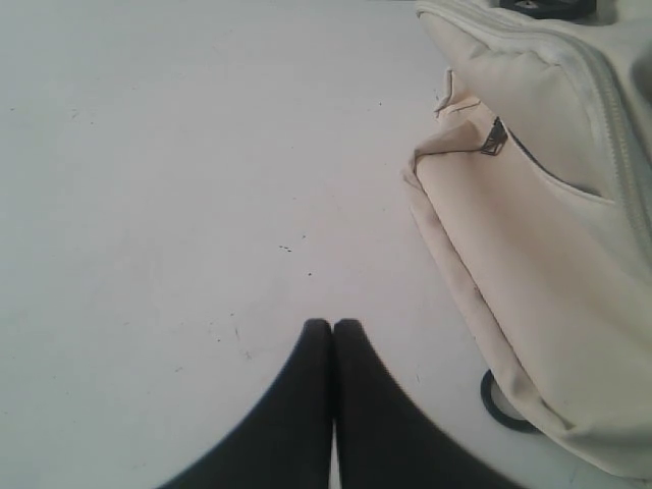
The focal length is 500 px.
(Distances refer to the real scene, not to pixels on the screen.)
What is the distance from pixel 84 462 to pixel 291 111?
31.6cm

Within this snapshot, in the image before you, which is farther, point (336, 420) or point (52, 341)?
point (52, 341)

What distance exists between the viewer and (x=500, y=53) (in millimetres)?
206

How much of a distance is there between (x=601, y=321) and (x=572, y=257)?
4.3cm

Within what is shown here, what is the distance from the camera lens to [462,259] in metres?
0.294

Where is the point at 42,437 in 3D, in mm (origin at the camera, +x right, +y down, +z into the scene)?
(-130, 99, 233)

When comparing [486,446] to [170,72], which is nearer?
[486,446]

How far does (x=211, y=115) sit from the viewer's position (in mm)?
445

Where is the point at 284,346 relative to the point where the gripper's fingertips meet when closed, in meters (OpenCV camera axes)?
(-0.023, 0.035, 0.148)

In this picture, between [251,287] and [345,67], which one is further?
[345,67]

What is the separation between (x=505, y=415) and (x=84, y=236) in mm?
271

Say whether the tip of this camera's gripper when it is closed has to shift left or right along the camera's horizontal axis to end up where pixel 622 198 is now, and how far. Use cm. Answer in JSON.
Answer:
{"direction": "right", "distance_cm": 9.3}

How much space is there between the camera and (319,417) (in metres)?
0.077

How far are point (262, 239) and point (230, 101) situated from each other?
19.1 cm

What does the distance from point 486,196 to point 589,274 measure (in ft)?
0.266

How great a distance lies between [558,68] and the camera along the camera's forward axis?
0.173 meters

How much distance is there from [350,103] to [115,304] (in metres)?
0.275

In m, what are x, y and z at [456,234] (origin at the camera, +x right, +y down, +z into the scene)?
(0.080, 0.008, 0.301)

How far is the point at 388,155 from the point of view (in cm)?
40.1

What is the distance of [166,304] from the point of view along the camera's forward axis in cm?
28.9

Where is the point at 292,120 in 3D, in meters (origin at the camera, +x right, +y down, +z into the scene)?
(-0.027, -0.089, 0.440)

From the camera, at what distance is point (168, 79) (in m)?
0.496

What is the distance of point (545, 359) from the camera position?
231mm

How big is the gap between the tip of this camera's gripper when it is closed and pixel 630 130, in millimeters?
118

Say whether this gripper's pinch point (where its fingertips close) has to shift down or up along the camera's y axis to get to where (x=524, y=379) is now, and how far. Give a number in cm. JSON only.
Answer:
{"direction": "down", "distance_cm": 4.0}

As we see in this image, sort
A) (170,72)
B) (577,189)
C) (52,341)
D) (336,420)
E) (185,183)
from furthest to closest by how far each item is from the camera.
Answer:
(170,72) > (185,183) > (52,341) > (577,189) > (336,420)

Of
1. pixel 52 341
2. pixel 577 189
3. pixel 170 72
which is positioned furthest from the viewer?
pixel 170 72
